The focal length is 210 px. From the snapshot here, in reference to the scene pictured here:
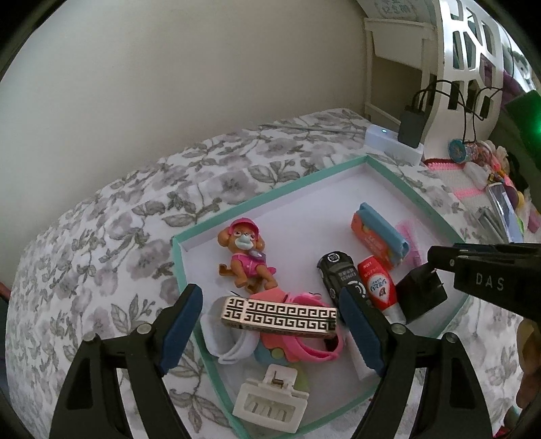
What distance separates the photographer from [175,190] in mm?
303

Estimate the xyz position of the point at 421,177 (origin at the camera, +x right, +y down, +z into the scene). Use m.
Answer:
(0.255, -0.092, 0.272)

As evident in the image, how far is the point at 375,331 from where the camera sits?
7.0 cm

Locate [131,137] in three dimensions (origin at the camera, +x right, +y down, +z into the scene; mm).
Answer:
(-333, -228, 378)

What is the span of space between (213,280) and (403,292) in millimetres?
192

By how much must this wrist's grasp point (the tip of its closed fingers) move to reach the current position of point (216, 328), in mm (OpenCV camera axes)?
(-44, 45, 24)

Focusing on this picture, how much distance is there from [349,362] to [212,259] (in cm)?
17.9

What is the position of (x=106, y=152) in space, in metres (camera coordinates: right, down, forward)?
(-0.410, -0.201, 0.373)

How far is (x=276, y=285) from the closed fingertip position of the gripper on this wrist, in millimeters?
57

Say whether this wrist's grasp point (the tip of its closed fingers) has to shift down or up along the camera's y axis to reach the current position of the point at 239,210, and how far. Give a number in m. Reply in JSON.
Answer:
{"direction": "up", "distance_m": 0.060}

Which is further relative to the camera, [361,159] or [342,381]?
[361,159]

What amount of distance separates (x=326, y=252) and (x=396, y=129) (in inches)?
16.82

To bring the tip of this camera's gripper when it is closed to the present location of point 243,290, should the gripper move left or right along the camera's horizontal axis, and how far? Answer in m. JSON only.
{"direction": "left", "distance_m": 0.027}

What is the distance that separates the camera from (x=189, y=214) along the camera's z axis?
285mm

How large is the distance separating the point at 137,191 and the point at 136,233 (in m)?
0.125

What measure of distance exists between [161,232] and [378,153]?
1.260 ft

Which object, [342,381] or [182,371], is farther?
[182,371]

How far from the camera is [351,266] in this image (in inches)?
6.85

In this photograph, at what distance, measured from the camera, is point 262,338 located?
15.4 cm

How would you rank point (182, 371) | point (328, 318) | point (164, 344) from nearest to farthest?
point (164, 344) → point (328, 318) → point (182, 371)

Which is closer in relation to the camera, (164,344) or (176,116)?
(164,344)

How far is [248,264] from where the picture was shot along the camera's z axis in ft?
0.639

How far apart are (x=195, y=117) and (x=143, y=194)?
0.709ft

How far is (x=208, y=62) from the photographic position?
324 mm

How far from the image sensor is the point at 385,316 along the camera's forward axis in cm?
15.5

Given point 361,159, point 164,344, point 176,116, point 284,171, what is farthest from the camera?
point 176,116

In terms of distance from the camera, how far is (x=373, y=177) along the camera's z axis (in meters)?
0.275
